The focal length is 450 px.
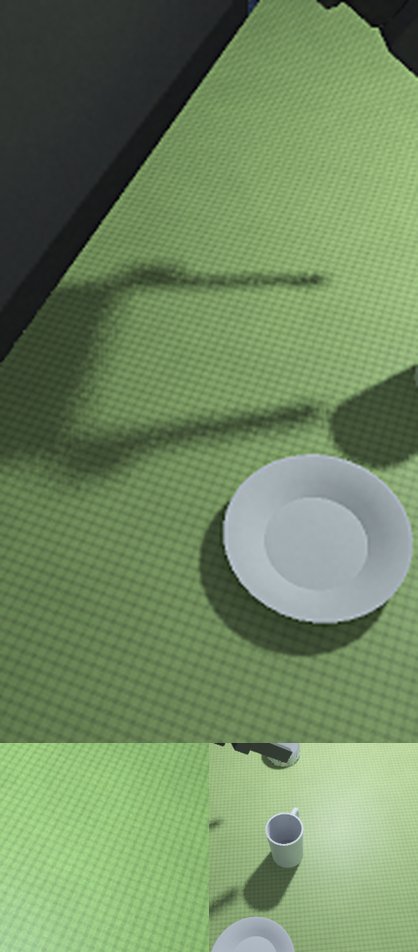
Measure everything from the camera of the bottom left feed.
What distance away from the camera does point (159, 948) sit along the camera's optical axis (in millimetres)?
375

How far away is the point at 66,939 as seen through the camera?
0.368 metres

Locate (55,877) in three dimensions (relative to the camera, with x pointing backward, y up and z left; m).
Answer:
(-0.404, -0.027, 0.045)

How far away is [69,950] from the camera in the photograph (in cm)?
36.2

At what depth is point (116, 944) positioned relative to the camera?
0.372m

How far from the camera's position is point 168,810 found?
1.555ft

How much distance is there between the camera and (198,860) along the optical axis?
439 millimetres

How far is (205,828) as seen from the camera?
46.6cm

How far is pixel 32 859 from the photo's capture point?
0.411 meters

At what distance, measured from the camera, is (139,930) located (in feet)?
1.256
